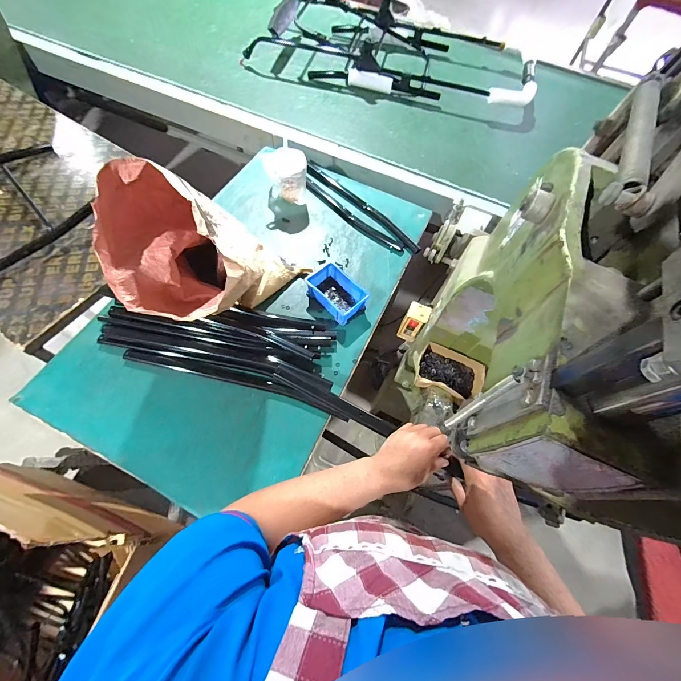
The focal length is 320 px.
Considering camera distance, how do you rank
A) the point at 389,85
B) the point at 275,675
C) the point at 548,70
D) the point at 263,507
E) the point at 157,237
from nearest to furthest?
the point at 275,675
the point at 263,507
the point at 157,237
the point at 389,85
the point at 548,70

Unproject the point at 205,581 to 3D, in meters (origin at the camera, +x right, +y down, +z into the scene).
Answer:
(-0.098, 0.174, 0.232)

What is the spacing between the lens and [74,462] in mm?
1319

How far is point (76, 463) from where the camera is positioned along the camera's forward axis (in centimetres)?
132.5

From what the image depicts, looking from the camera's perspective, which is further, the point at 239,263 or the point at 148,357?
the point at 148,357

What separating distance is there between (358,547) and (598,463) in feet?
0.626

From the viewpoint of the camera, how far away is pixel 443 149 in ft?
3.819

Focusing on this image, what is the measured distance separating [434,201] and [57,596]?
5.799 ft

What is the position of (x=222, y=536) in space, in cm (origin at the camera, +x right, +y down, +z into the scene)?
(-11.5, 19.0, 31.1)

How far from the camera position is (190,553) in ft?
0.919

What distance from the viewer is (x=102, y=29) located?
1412mm

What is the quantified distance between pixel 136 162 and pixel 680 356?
0.704 metres

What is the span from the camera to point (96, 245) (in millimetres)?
534

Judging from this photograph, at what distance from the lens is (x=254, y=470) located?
2.117 ft

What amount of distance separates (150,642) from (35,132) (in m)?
1.568

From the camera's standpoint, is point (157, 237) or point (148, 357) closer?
point (157, 237)

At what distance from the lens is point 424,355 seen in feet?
2.377

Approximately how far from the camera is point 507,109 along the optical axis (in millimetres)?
1227

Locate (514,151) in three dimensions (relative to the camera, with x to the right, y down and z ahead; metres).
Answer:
(0.657, -0.716, 1.214)

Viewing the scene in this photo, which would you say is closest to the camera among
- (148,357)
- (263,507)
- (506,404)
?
(506,404)

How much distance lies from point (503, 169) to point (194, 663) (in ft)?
4.629

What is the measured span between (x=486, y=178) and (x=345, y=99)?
0.613m

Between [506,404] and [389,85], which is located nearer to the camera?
[506,404]
